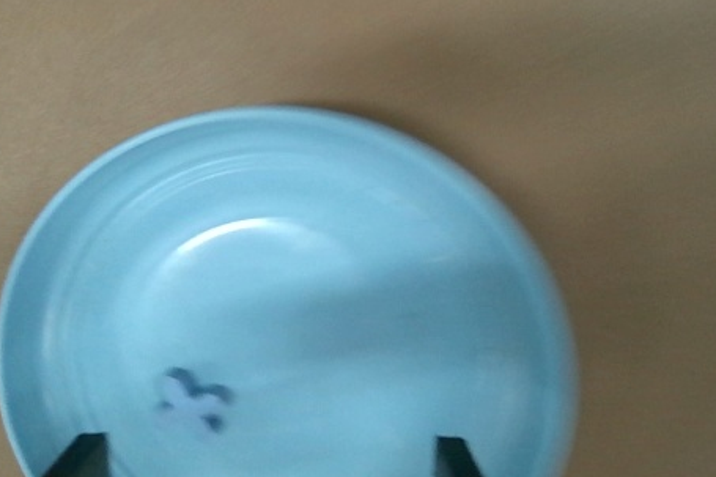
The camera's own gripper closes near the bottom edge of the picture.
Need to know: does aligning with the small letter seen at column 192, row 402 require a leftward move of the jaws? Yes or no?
Yes.

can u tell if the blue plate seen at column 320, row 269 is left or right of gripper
right

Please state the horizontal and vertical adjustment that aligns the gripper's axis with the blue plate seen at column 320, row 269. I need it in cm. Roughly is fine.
right by 1, up by 5

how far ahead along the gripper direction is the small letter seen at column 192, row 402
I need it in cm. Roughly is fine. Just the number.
7

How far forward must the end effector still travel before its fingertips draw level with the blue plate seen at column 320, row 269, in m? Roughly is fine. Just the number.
0.06

